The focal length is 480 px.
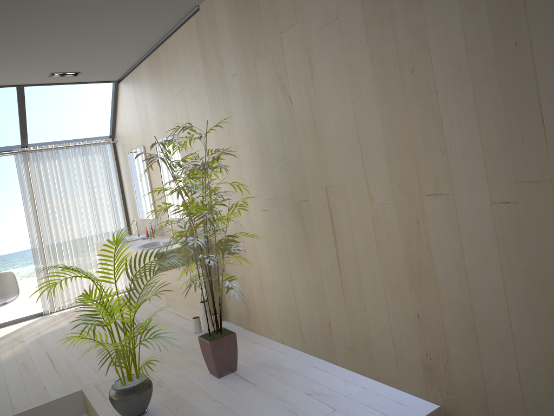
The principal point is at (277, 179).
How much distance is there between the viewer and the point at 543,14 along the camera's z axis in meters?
1.73

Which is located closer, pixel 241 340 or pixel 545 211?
pixel 545 211

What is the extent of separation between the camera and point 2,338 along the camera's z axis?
5.23 meters

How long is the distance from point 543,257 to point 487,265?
0.84ft

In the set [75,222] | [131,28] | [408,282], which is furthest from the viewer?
[75,222]

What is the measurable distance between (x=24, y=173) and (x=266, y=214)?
153 inches

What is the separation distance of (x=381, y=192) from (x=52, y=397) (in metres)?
2.73

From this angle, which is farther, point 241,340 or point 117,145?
point 117,145

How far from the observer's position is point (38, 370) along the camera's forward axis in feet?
13.2

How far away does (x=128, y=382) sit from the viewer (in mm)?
2897

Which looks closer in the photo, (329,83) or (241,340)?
(329,83)

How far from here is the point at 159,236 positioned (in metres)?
5.58

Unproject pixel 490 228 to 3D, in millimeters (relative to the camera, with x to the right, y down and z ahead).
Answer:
(915, 210, 2047)

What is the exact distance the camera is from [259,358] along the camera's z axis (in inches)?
136

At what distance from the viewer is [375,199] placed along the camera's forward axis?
260 centimetres

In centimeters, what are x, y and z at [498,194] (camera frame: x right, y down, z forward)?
(92, 6, 200)

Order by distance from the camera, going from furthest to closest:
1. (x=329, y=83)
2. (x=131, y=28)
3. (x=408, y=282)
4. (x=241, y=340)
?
(x=131, y=28) > (x=241, y=340) > (x=329, y=83) > (x=408, y=282)

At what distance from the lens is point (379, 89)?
2.45m

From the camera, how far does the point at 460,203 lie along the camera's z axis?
215cm

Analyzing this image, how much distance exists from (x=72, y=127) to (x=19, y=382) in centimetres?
1313

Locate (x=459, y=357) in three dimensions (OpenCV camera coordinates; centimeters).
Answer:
(87, 85, 229)

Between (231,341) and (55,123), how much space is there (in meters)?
14.3

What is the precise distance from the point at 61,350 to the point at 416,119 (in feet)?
12.8
